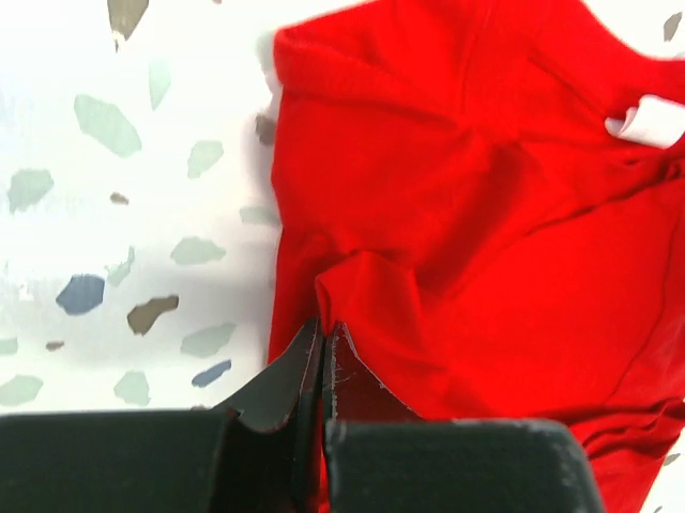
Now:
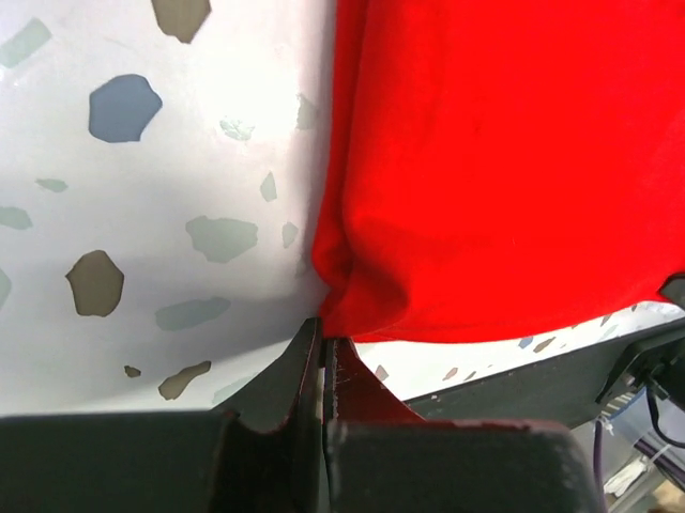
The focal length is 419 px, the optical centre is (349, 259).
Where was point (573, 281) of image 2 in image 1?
out of view
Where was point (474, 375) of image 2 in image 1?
out of view
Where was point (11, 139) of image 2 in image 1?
out of view
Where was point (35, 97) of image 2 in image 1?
out of view
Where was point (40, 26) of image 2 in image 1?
out of view
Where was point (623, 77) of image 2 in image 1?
out of view
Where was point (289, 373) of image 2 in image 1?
on the gripper
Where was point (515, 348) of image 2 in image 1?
out of view
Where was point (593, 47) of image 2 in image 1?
out of view
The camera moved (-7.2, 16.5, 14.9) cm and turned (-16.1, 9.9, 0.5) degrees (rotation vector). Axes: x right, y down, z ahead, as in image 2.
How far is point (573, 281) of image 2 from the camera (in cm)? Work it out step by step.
Same point in image 1: out of view, so can't triangulate
Depth by eye ≈ 20.3 cm
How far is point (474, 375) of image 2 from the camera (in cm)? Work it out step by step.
Same point in image 1: out of view, so can't triangulate
Depth by eye ≈ 24.4 cm
